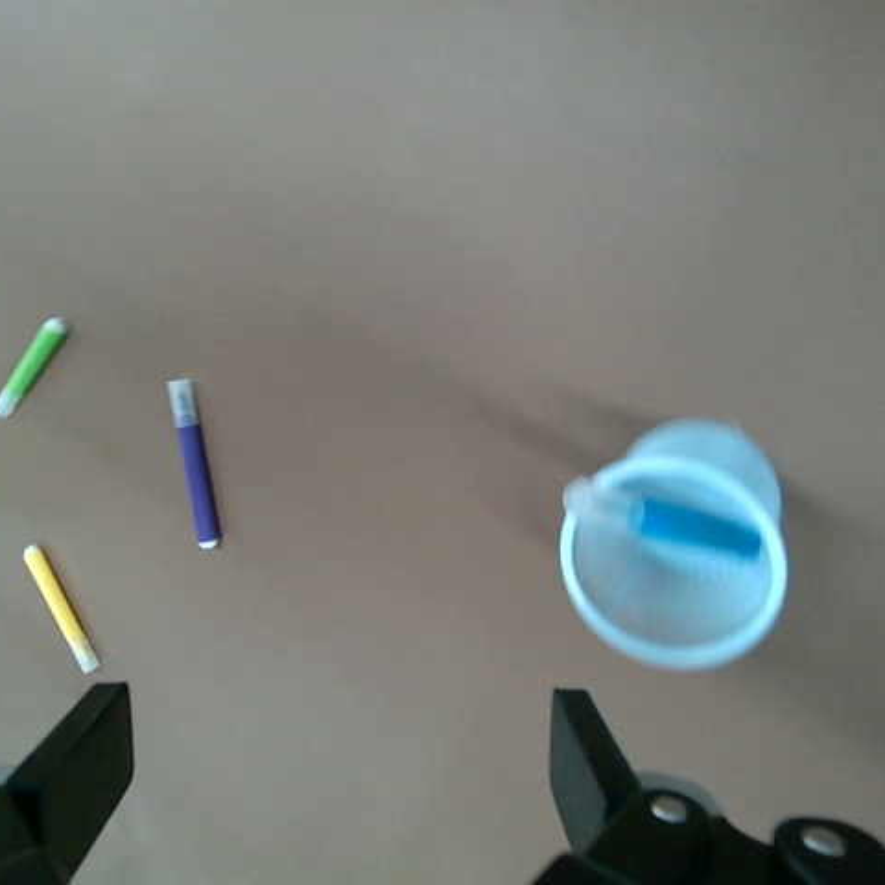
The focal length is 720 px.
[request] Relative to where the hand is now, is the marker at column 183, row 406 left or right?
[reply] left
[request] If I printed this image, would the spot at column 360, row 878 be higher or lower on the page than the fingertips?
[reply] lower
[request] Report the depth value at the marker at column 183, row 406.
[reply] 53.8 centimetres
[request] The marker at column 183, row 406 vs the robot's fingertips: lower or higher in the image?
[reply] higher
